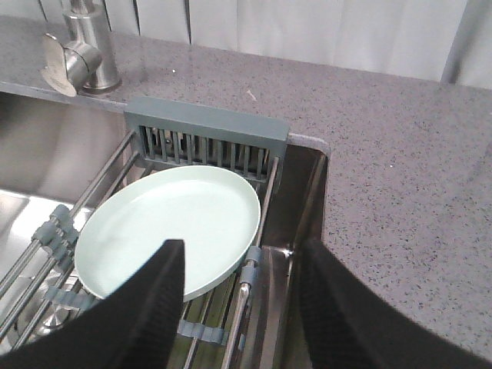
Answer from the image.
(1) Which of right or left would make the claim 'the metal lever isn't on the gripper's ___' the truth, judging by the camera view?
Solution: right
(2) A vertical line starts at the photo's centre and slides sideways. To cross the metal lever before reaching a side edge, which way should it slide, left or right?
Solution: left
